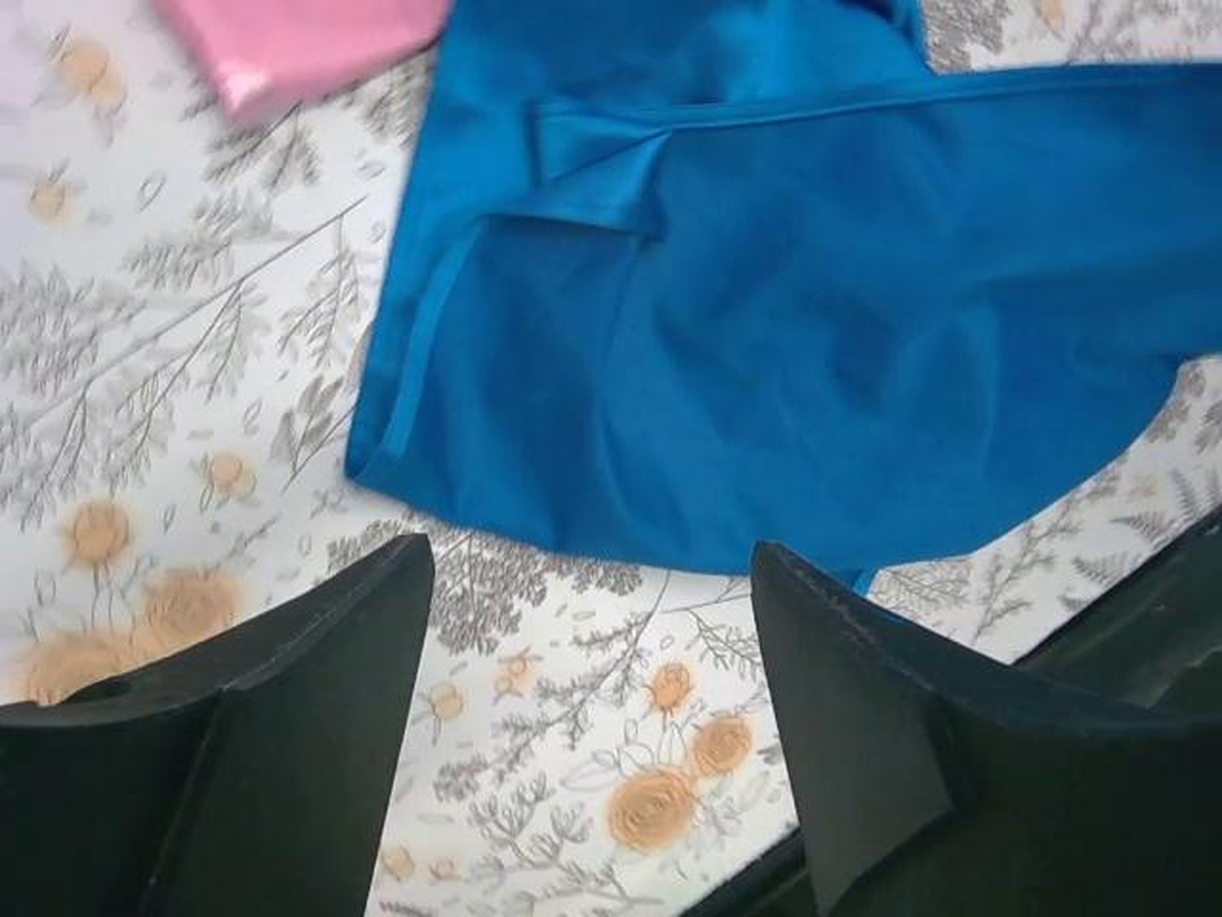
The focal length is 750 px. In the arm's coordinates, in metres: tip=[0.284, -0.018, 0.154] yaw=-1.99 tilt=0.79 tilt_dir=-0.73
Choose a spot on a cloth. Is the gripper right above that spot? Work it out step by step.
Cloth: at (739, 277)
Spot straight below the gripper: (483, 465)
Offset right in the image ≈ 0.098 m
Offset up in the image ≈ 0.071 m
Image right, in the arm's axes = (cos(yaw), sin(yaw)) = (cos(-1.99), sin(-1.99)) = (-0.407, -0.913)
Image up, in the arm's axes = (-sin(yaw), cos(yaw)) = (0.913, -0.407)
Move = offset right * image right + offset up * image up = 0.098 * (-0.407, -0.913) + 0.071 * (0.913, -0.407) = (0.025, -0.118) m
Target = tip + move = (0.284, -0.018) + (0.025, -0.118) = (0.309, -0.136) m
Length of the move = sqrt(0.025^2 + (-0.118)^2) = 0.121 m
Lined up (within 0.02 m)? 0.121 >= 0.02, so no
